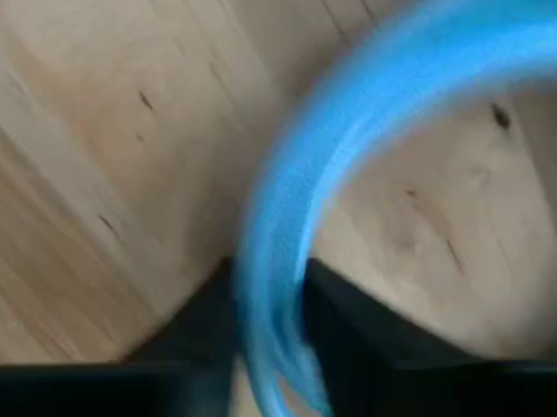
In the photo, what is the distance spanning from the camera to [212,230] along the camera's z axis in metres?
0.102

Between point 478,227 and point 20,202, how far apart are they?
11.4 centimetres

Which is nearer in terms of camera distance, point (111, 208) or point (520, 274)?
point (111, 208)

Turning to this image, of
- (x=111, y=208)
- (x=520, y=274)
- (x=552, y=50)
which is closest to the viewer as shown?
(x=552, y=50)

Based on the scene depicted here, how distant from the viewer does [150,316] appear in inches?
4.42

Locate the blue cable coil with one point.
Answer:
(395, 152)

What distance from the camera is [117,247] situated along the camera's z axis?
0.334ft

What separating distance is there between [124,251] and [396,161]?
0.231ft

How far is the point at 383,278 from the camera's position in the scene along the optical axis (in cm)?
11.4

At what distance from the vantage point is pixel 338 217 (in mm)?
104

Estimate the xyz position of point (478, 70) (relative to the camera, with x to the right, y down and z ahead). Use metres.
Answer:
(0.035, -0.024, 0.075)

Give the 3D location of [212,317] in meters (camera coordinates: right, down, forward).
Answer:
(-0.012, 0.019, 0.071)

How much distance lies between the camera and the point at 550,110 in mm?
97

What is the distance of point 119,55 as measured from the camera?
0.270ft

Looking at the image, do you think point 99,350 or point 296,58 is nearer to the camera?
point 296,58

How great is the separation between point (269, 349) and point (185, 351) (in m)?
0.038

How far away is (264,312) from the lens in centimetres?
9.1
